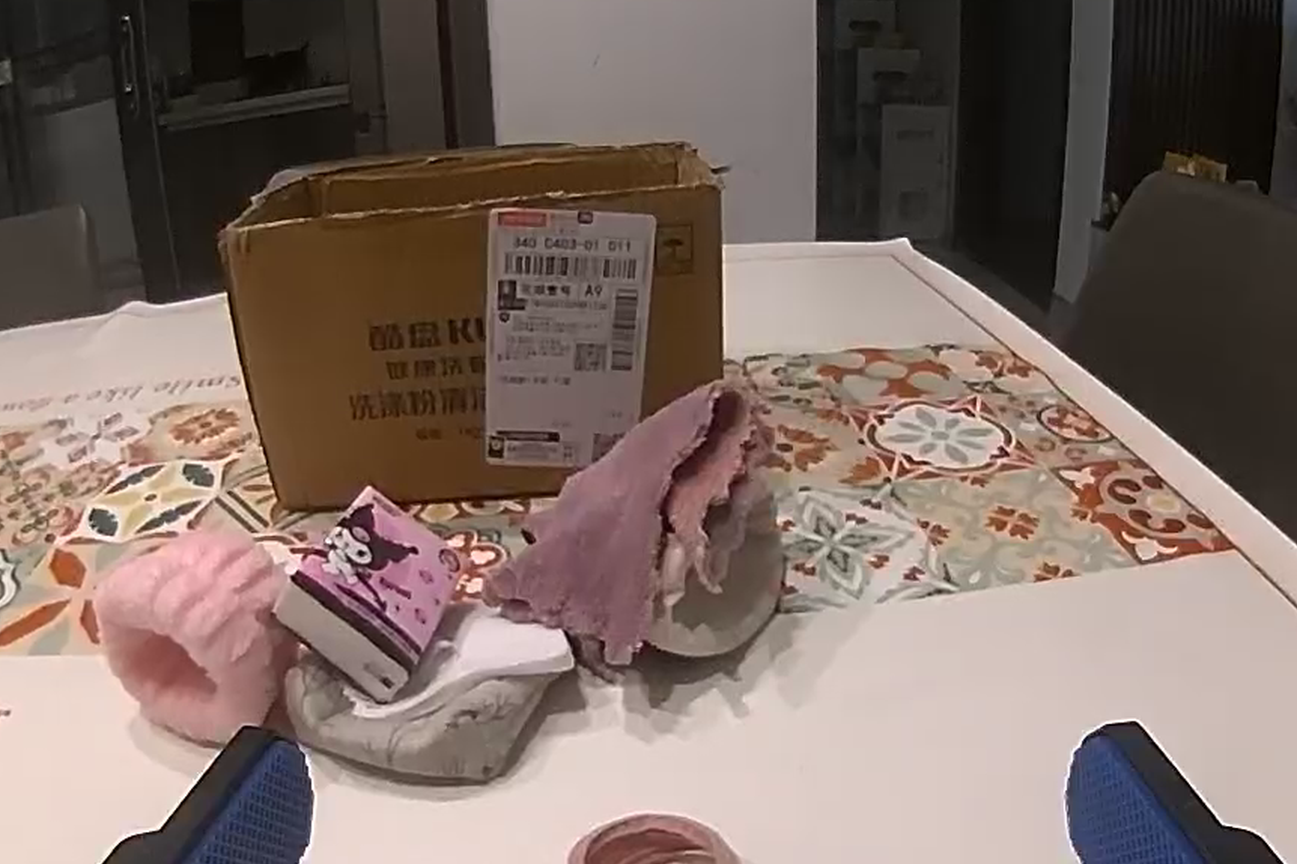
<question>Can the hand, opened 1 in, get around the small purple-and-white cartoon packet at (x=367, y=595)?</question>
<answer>no</answer>
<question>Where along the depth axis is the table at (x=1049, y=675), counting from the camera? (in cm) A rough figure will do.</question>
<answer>33 cm</answer>
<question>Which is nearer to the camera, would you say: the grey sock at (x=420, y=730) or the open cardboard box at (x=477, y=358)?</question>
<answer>the grey sock</answer>
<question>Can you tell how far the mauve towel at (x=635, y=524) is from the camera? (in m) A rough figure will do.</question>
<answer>0.33 m</answer>
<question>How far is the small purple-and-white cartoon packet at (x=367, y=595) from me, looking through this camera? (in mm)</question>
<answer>302 mm</answer>
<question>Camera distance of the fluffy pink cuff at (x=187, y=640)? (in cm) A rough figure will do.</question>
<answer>27 cm</answer>
